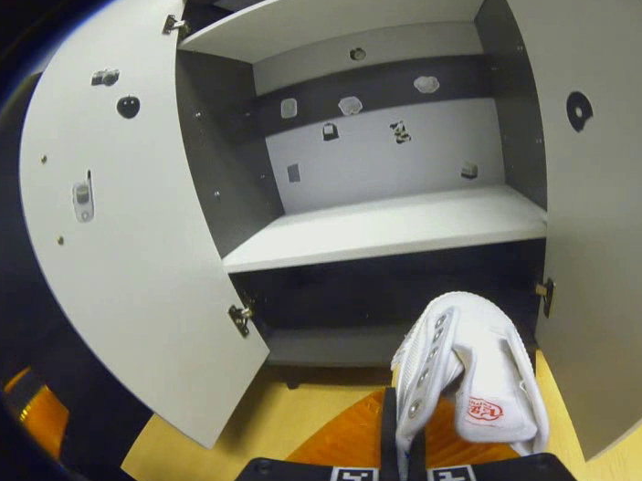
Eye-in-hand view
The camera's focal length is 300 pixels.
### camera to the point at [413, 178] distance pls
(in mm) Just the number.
580

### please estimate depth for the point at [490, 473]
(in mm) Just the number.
45

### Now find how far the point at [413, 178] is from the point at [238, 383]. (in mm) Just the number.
548

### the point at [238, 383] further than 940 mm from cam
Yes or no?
no

